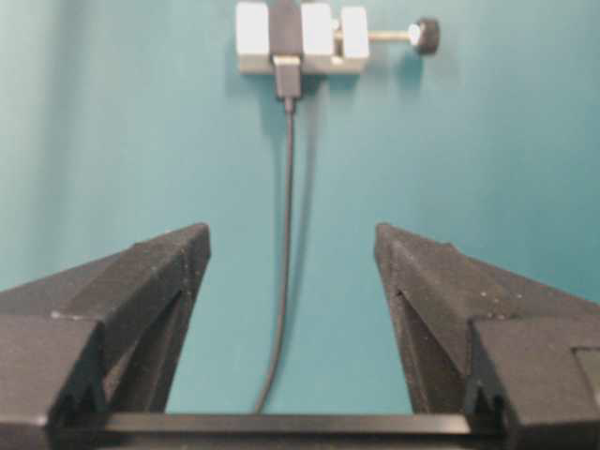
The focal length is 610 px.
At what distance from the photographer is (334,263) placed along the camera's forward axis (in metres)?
0.30

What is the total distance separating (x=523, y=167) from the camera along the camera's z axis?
0.33 m

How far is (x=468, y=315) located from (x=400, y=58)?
27.1 cm

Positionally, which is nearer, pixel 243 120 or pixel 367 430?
pixel 367 430

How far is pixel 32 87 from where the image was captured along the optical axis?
0.985 ft

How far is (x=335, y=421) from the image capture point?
0.242 ft

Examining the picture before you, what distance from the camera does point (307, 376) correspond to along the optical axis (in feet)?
0.94

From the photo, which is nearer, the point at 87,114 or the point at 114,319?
the point at 114,319

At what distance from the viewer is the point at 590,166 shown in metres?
0.33

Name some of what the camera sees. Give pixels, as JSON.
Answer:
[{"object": "USB cable", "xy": [286, 282]}]

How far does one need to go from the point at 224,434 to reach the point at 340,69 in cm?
27.0

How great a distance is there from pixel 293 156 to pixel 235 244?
53 mm

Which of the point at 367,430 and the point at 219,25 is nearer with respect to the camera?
the point at 367,430

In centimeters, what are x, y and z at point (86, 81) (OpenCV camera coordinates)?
(-10.5, -7.7, 30.5)

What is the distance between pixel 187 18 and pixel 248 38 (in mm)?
47

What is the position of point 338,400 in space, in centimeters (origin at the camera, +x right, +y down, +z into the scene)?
(2.0, 7.8, 28.4)

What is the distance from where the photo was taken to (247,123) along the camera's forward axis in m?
0.31

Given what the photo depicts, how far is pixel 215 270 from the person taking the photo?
29.2 centimetres
